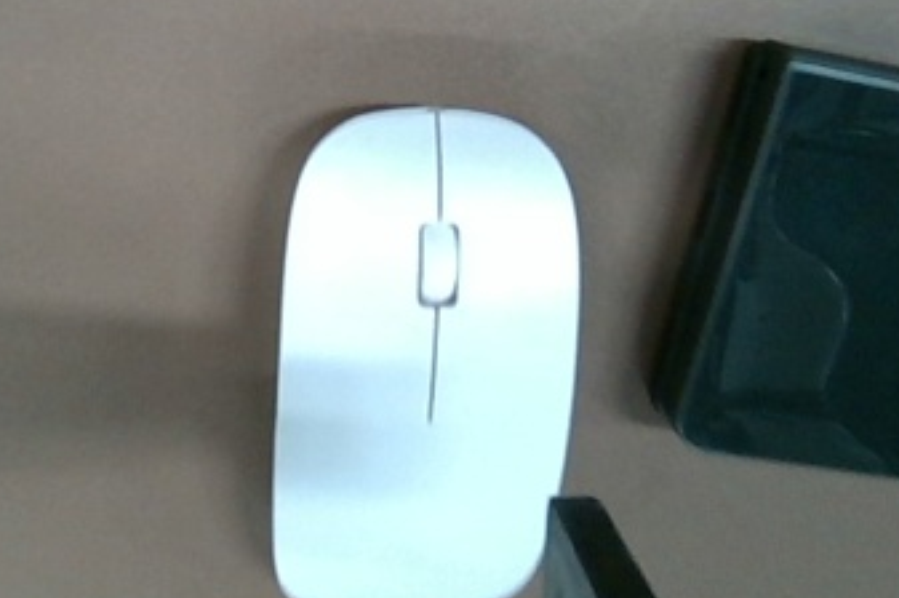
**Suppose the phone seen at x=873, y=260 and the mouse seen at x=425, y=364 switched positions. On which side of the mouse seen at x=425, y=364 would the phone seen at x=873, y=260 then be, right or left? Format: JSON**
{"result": "left"}

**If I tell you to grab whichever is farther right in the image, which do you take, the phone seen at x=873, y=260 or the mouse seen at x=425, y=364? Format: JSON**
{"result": "the phone"}

